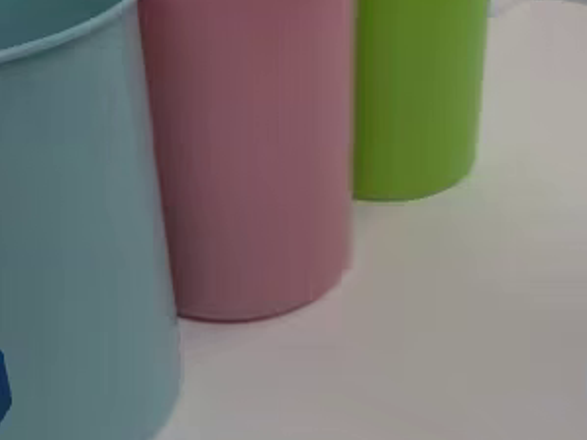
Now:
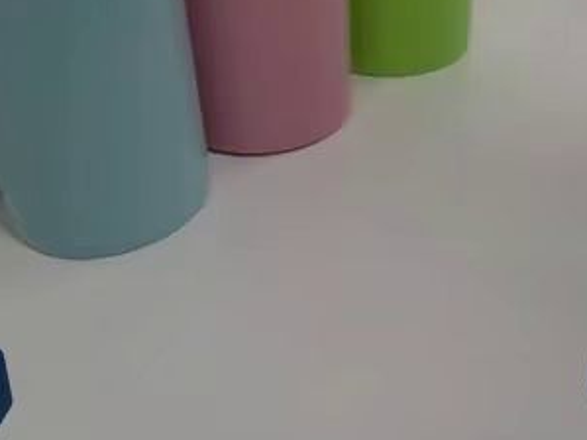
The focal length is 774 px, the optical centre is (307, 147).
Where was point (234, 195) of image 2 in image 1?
[219, 383]
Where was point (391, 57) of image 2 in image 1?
[392, 176]
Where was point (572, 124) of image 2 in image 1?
out of view
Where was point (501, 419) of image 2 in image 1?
out of view
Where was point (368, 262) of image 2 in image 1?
out of view
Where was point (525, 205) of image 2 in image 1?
out of view
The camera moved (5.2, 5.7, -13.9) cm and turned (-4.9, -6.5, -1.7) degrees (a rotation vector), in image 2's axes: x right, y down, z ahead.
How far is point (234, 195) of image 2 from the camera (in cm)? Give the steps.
Match in image 1: (219, 383)
Lens distortion: small
With the camera's turn undone = (219, 383) rotated by (4.9, 6.5, 1.7) degrees = (302, 310)
Disparity in y = 310 - 195 = 115 px
Pixels from centre = 310 - 147 = 163 px
Depth = (focal length · move down - pixels from centre · move ahead) / disparity = (774 · 5.7 - 163 · (-13.9)) / 115 = (4411.8 - (-2265.7)) / 115 = 6677.5 / 115 = 58.1 cm
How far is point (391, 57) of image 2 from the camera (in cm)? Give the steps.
Match in image 1: (392, 176)
Lens distortion: small
With the camera's turn undone = (392, 176) rotated by (4.9, 6.5, 1.7) degrees = (483, 114)
Disparity in x = 483 - 391 = 92 px
Pixels from centre = 483 - 307 = 176 px
Depth = (focal length · move right - pixels from centre · move ahead) / disparity = (774 · 5.2 - 176 · (-13.9)) / 92 = (4024.8 - (-2446.4)) / 92 = 6471.2 / 92 = 70.3 cm
